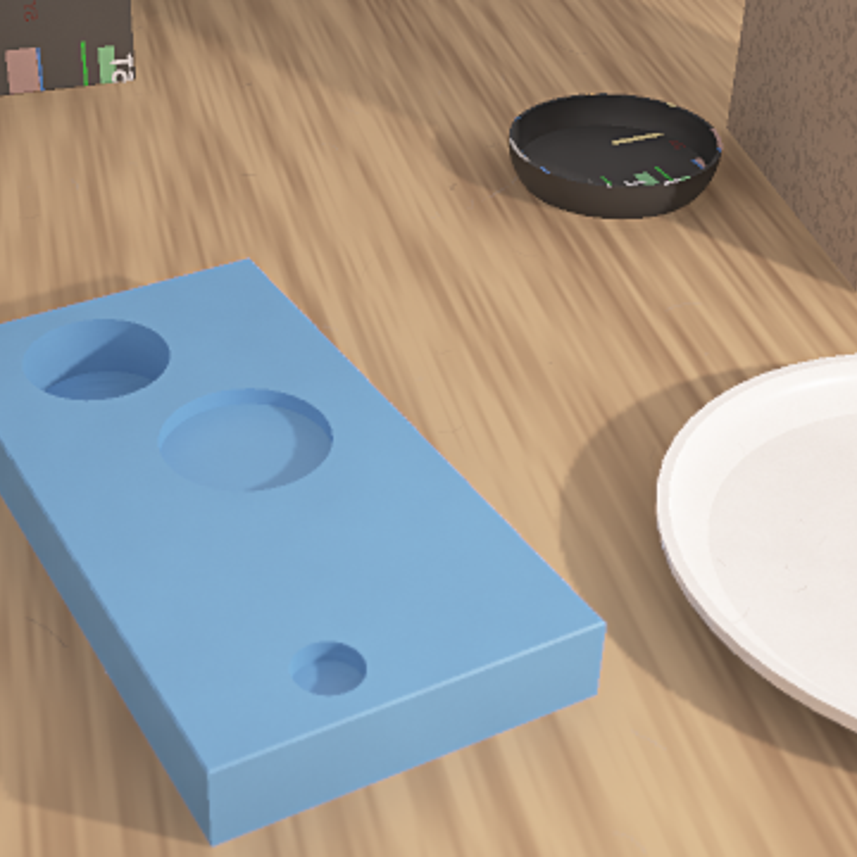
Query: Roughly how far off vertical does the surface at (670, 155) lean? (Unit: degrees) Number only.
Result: 90
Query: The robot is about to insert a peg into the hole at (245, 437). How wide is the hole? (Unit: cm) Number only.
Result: 3.7
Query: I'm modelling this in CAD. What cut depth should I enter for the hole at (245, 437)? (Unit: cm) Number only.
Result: 0.4
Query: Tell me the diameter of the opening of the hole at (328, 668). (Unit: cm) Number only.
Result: 1.4
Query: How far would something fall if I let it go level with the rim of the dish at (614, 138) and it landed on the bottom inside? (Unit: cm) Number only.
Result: 0.9
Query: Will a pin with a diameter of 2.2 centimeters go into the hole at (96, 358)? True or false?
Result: true
